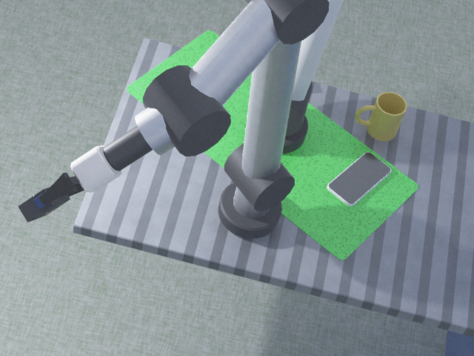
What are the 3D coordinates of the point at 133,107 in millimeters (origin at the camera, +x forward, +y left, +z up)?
(2270, 217, 147)

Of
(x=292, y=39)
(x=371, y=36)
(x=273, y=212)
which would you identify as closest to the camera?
(x=292, y=39)

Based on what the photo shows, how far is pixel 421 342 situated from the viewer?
2.794 metres

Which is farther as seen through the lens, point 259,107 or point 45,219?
point 45,219

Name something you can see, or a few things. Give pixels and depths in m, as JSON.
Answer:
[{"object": "phone", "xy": [358, 179], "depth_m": 2.232}]

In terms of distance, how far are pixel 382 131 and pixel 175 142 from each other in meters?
0.811

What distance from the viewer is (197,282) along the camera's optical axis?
2.801 m

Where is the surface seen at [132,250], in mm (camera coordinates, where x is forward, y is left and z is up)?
(2830, 275, -189)

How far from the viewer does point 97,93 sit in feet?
10.293

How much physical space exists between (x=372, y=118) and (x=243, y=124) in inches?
10.86

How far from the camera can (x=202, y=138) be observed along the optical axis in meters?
1.614

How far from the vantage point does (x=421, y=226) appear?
2195 millimetres

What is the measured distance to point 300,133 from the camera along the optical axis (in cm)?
224.8

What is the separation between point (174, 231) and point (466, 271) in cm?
58.4

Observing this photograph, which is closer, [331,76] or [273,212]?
[273,212]

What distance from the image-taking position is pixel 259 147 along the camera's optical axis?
1.913 meters

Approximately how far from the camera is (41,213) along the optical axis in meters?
1.649

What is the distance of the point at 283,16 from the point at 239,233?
2.015 feet
